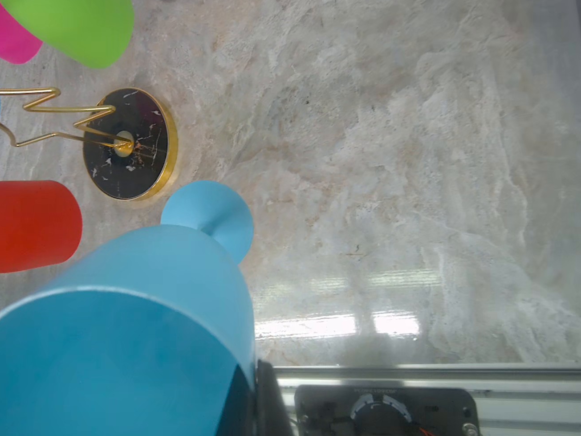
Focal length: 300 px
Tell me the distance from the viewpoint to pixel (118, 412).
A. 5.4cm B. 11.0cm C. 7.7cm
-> B
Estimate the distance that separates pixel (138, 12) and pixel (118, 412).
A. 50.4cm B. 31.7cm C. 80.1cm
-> A
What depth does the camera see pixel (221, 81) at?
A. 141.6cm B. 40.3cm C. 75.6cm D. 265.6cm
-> B
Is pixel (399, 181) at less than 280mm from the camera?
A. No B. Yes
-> A
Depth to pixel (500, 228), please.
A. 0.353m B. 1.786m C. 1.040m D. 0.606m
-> A
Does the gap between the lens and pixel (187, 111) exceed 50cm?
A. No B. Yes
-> A
